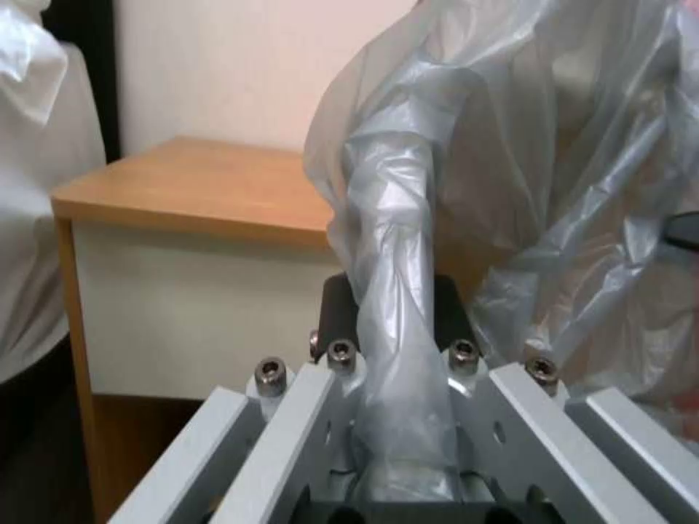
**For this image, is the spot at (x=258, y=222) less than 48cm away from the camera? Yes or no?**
yes

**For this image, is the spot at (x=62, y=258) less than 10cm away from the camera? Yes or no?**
no

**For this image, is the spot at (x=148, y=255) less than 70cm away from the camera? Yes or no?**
yes

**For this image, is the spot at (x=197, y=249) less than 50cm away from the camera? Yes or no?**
yes

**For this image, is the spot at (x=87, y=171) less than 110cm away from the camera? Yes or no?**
yes

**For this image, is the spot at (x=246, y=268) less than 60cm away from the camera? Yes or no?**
yes

